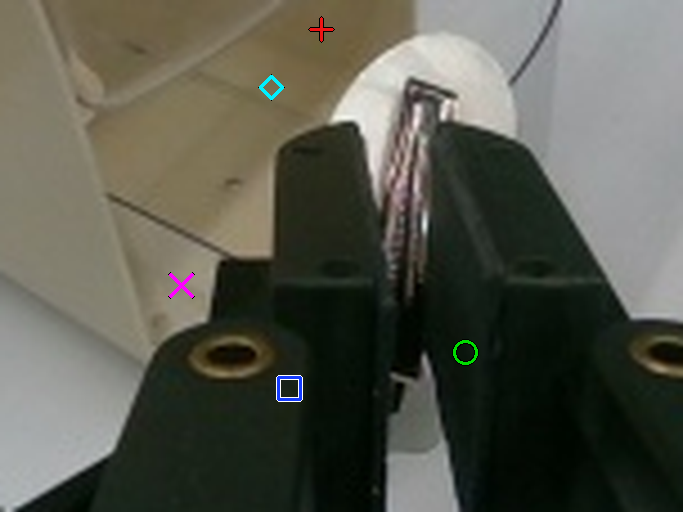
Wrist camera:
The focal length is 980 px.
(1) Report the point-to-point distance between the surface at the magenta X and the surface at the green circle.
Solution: 14.2 cm.
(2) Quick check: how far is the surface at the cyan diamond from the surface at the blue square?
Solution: 25.9 cm.
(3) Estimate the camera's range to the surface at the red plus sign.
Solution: 30.3 cm.
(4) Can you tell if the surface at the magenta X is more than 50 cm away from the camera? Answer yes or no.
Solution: No.
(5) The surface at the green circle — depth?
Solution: 9.1 cm.
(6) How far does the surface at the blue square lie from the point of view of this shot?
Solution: 7.3 cm.
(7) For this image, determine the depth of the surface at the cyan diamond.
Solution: 32.4 cm.
